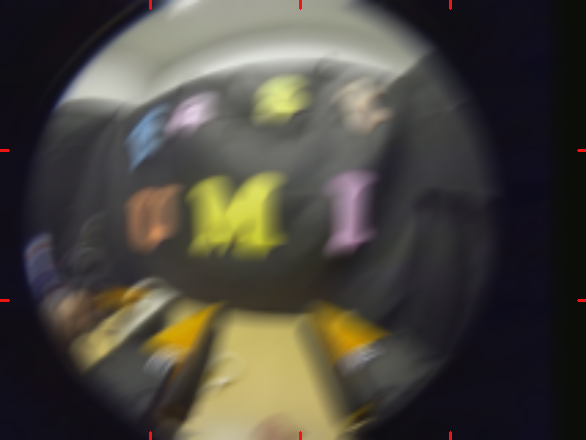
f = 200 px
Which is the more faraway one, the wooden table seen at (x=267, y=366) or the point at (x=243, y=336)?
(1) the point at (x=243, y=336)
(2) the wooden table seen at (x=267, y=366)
1
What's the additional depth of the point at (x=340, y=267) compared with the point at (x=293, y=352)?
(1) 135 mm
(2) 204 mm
2
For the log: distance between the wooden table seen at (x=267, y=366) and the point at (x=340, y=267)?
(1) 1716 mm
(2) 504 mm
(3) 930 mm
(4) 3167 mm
2
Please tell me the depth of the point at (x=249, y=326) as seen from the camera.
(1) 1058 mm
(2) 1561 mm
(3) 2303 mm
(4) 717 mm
4
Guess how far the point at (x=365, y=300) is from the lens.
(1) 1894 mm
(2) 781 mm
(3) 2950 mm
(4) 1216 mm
2
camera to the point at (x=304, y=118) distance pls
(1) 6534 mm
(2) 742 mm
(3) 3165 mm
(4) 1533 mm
2
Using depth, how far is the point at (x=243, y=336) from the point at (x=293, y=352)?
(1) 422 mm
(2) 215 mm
2
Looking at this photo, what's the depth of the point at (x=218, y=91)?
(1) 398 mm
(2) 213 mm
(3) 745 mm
3
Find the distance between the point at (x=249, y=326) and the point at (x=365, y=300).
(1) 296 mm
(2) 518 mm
2
